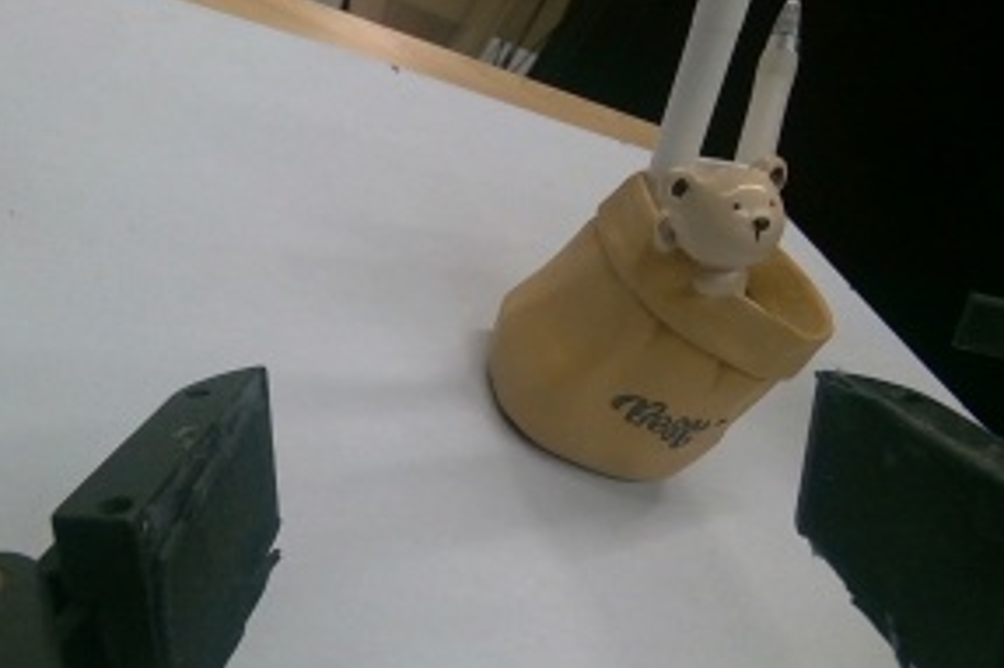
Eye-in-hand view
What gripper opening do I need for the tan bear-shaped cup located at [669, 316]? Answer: Roughly 3.7 in
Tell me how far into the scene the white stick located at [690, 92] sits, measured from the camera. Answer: Roughly 8.3 in
